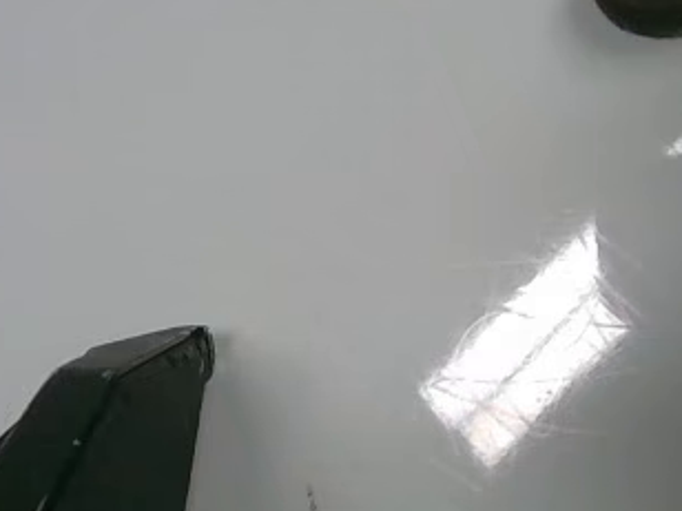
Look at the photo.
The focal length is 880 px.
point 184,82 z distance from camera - 13.1 cm
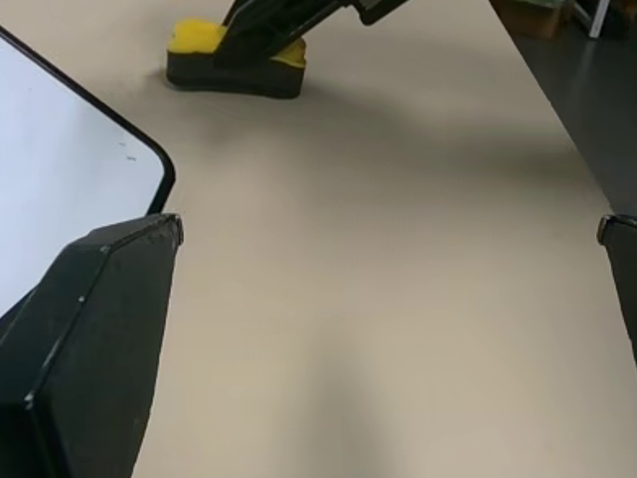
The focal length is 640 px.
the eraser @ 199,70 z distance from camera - 31.7 cm
